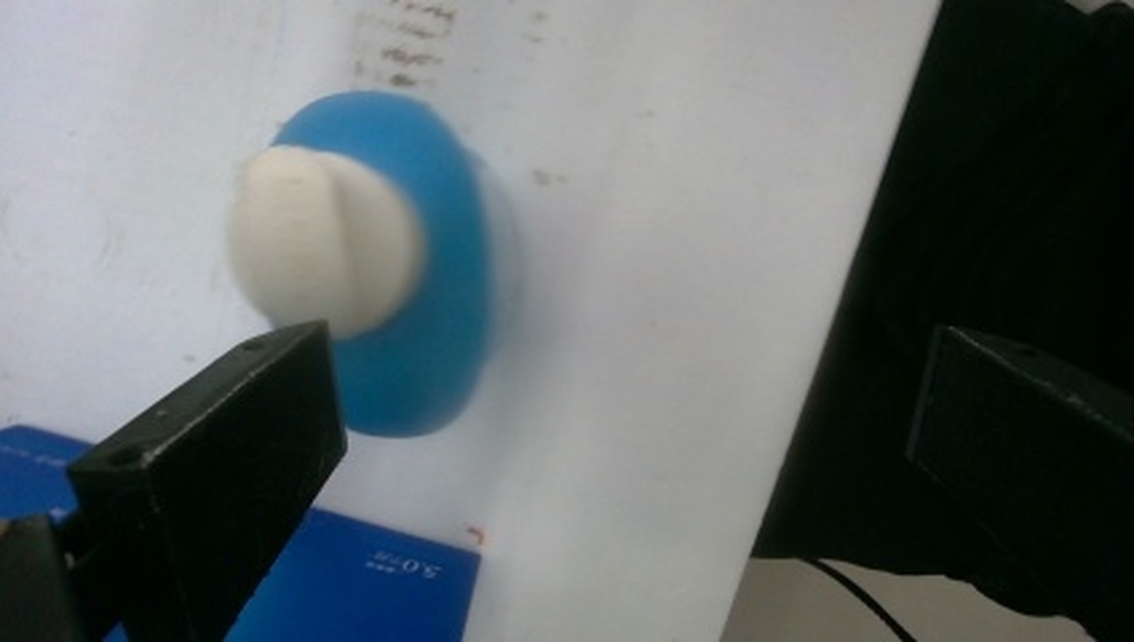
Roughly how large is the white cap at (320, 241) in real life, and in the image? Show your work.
Actual size: about 3.2 cm
Endpoints: (232, 225), (423, 261)
Size in pixels = sqrt((423 - 232)^2 + (261 - 225)^2) = 194 px
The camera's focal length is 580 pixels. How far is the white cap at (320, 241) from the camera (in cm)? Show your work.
Distance from the camera = focal length * actual size / size in pixels = 580 * 3.2 / 194 = 9.6 cm
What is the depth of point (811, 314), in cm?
29.6
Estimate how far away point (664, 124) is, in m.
0.283
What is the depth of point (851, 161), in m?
0.288
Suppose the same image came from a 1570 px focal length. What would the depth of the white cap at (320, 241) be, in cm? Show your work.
Distance from the camera = focal length * actual size / size in pixels = 1570 * 3.2 / 194 = 25.9 cm
